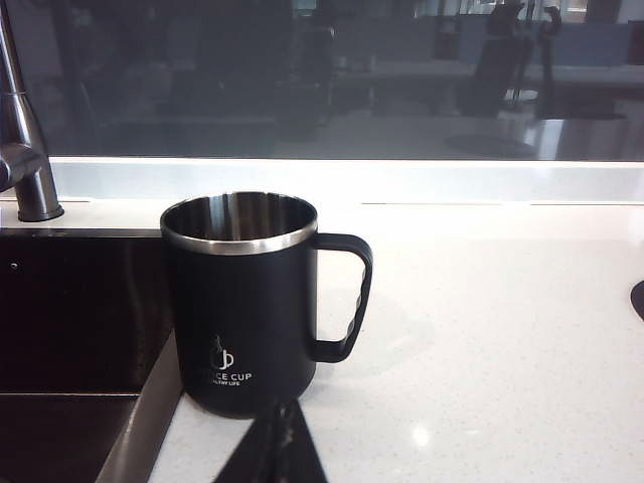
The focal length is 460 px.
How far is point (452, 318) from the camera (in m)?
0.360
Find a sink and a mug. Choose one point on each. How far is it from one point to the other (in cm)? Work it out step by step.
Sink: at (69, 311), depth: about 47.3 cm
Mug: at (242, 301), depth: about 22.4 cm
Offset in the image plane: about 22.7 cm
Depth offset = 47.3 - 22.4 = 24.9 cm
Total distance = sqrt(offset in the image plane^2 + depth offset^2) = sqrt(22.7^2 + 24.9^2) = 33.7 cm
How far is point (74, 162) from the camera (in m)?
0.588
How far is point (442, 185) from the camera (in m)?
0.620
